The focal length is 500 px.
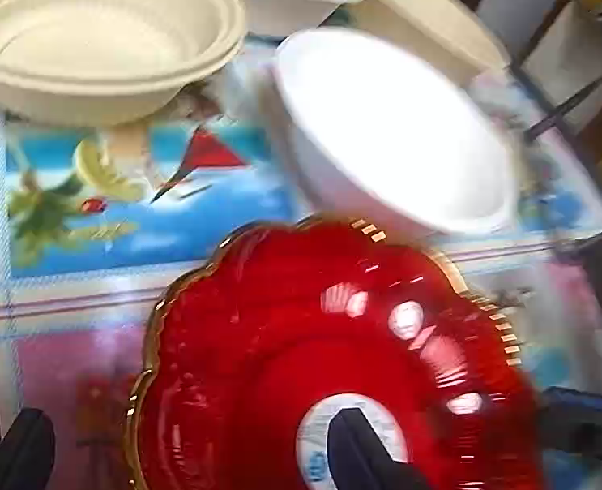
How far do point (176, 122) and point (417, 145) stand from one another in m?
0.140

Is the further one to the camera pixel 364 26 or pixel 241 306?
pixel 364 26

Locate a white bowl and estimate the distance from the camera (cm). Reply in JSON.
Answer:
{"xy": [396, 135], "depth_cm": 28.8}

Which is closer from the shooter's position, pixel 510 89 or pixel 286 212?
pixel 286 212

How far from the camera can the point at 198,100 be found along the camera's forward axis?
0.812 feet

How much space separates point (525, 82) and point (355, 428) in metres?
0.503

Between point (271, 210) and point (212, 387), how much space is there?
9.1 cm

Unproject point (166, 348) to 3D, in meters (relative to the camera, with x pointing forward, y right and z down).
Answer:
(0.138, -0.038, 0.030)

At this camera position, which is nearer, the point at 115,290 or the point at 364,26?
the point at 115,290

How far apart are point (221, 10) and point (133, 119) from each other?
2.75 inches

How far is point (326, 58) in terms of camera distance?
0.816 feet

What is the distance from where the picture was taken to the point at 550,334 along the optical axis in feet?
0.872

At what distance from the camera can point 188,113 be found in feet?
0.783

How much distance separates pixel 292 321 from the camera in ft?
0.608

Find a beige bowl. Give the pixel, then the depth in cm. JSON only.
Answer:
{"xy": [88, 30], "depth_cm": 24.9}

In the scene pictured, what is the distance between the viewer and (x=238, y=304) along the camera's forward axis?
0.169 m

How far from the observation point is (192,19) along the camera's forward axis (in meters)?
0.241

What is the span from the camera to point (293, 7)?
0.268m

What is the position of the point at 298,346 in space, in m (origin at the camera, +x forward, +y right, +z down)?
(0.184, 0.000, 0.038)
